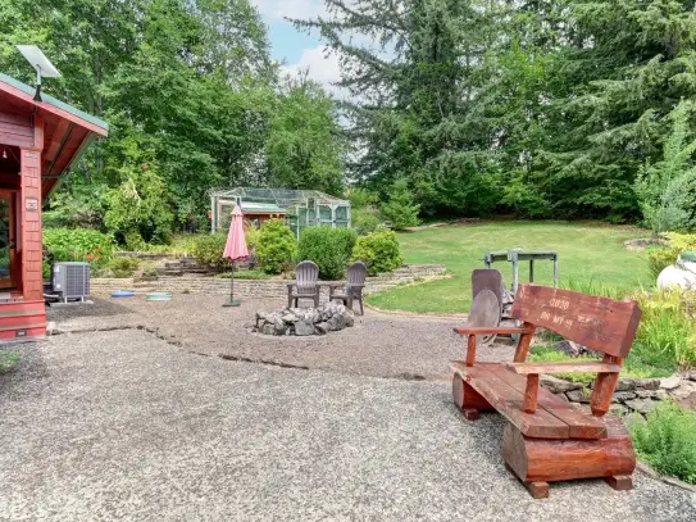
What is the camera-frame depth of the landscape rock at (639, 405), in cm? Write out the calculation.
Opposite edges: (624, 403), (657, 402)
True size across the line of sight ≈ 26.6 cm
Size in the image = √((657 - 624)² + (403 - 402)²) = 33 px
Focal length ≈ 430 px
Distance = focal length × true size / size in the image = 430 × 26.6 / 33 = 346.6 cm
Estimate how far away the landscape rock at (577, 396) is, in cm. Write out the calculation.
Opposite edges: (564, 393), (590, 393)
True size across the line of sight ≈ 20.9 cm
Size in the image = 590 - 564 = 26 px
Distance = focal length × true size / size in the image = 430 × 20.9 / 26 = 345.7 cm
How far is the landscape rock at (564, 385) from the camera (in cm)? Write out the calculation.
Opposite edges: (540, 379), (582, 389)
True size across the line of sight ≈ 35.1 cm
Size in the image = √((582 - 540)² + (389 - 379)²) = 43 px
Distance = focal length × true size / size in the image = 430 × 35.1 / 43 = 351.0 cm
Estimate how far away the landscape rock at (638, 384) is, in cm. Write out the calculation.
Opposite edges: (617, 384), (660, 384)
True size across the line of sight ≈ 35.1 cm
Size in the image = 660 - 617 = 43 px
Distance = focal length × true size / size in the image = 430 × 35.1 / 43 = 351.0 cm
